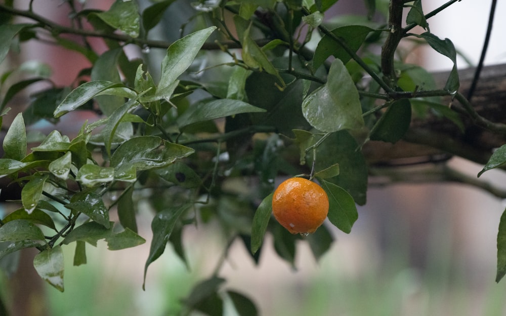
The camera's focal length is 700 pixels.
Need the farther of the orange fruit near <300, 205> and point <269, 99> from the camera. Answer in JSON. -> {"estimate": "point <269, 99>"}
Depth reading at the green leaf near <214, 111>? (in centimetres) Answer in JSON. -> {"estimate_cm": 66.0}
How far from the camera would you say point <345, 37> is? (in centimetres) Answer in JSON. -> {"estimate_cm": 62.9}
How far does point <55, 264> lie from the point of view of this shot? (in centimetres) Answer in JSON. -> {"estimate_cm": 55.9}
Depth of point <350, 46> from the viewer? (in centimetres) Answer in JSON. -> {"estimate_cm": 63.8}
